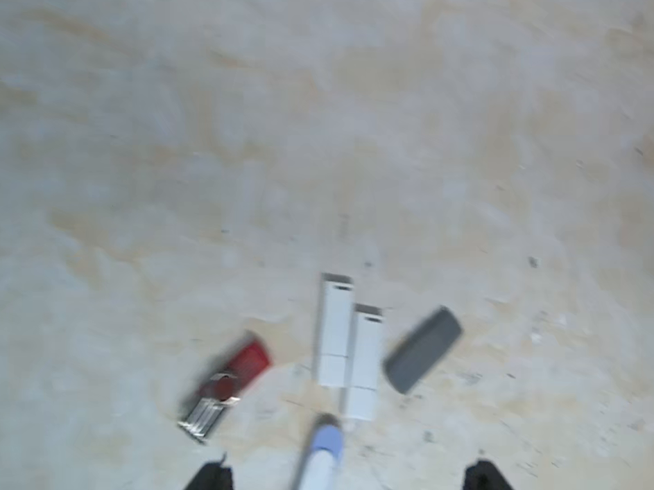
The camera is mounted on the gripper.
- Compute the depth of pixel (x=331, y=365) in camera coordinates. (in centimetres)
- Around 26.9cm
- What is the distance between the camera and pixel (x=306, y=258) (centimetres)?
- Around 28.4cm
- Depth estimate for pixel (x=166, y=213), please. (in centimetres)
- Around 27.8cm
- How far from the camera would you say pixel (x=379, y=91) is (centimetres)?
- Around 31.0cm
- Depth estimate for pixel (x=614, y=160), please. (in centimetres)
- Around 32.8cm
